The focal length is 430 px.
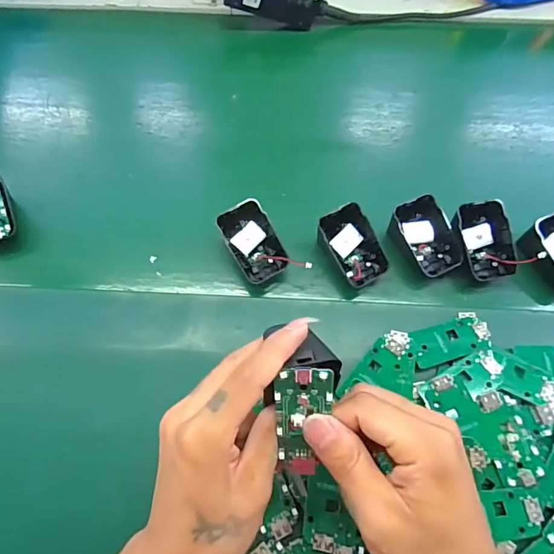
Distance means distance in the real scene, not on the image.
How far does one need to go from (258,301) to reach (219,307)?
0.04 meters

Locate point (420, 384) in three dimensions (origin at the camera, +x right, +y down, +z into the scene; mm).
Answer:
(112, 84, 347)

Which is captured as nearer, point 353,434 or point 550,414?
point 353,434

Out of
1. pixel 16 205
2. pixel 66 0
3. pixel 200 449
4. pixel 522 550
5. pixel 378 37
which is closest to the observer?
pixel 200 449

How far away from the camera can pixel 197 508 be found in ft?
0.72

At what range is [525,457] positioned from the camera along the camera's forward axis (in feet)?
1.06

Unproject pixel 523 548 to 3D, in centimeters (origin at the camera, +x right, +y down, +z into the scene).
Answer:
(16.6, 18.3, 30.7)

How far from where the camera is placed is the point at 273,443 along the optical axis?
24.8cm

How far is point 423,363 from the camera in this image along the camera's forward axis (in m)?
0.35

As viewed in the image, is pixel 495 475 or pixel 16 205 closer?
pixel 495 475

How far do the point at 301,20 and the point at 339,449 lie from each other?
1.681 ft

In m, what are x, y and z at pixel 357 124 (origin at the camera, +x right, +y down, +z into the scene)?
(0.129, -0.244, 0.686)

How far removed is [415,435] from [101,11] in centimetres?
62.1

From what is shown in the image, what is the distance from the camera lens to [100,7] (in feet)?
1.81

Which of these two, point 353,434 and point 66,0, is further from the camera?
point 66,0

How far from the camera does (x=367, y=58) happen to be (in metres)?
0.65

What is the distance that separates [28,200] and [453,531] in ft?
1.47

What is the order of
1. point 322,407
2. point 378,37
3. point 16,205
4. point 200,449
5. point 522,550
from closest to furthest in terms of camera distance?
1. point 200,449
2. point 322,407
3. point 522,550
4. point 16,205
5. point 378,37

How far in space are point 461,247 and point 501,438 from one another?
15.5 centimetres

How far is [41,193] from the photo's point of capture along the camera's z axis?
1.425 feet

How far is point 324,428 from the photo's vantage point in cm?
23.6

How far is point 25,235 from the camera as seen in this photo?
416 millimetres

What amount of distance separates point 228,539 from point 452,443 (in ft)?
0.40
